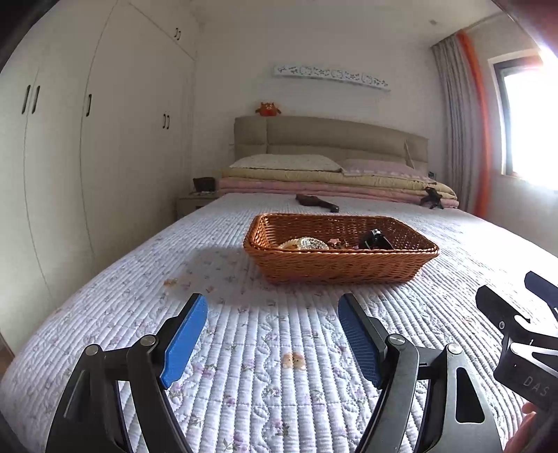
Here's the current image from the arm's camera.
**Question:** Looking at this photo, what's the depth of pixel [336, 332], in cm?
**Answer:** 20.1cm.

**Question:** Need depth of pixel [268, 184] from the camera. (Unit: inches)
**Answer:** 48.6in.

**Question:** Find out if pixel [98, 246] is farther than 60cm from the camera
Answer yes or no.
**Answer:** Yes.

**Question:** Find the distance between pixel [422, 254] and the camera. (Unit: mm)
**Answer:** 238mm.

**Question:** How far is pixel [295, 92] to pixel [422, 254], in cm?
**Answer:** 199.6cm.

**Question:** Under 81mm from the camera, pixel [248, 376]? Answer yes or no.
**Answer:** No.

